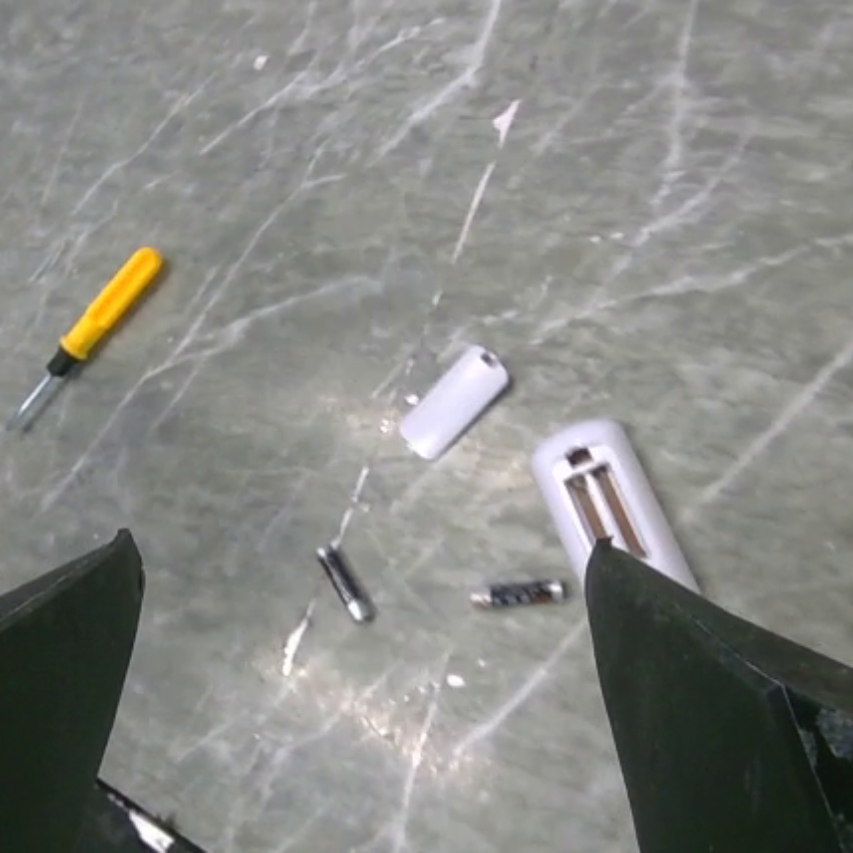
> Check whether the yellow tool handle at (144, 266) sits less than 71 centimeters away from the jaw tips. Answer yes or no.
yes
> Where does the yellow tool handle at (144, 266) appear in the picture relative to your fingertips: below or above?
above
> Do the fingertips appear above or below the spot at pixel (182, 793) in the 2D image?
above
